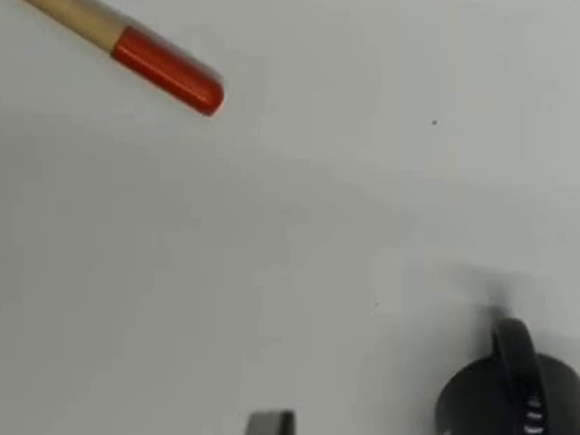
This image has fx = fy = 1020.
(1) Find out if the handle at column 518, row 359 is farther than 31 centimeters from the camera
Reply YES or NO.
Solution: YES.
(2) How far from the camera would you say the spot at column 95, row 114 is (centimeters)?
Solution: 46.2 centimeters from the camera.
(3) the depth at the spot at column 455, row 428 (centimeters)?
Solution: 48.5 centimeters, roughly.
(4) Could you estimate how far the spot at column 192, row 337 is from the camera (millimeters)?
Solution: About 514 millimeters from the camera.
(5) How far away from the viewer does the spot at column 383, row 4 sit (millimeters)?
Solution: The camera is 436 millimeters from the spot at column 383, row 4.
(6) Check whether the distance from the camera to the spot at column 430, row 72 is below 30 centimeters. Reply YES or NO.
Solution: NO.
